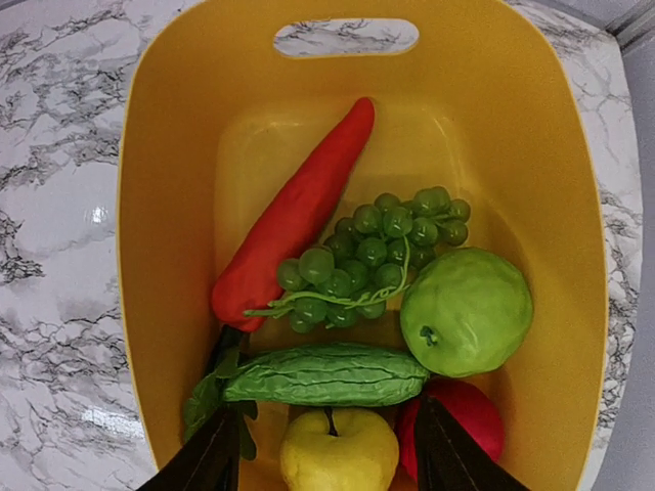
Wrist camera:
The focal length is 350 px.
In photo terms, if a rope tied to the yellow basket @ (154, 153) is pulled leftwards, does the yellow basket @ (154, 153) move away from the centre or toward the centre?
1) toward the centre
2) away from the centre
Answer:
2
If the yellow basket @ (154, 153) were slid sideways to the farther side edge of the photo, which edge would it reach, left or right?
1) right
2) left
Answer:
1
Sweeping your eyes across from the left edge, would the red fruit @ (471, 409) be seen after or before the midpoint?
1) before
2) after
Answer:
2
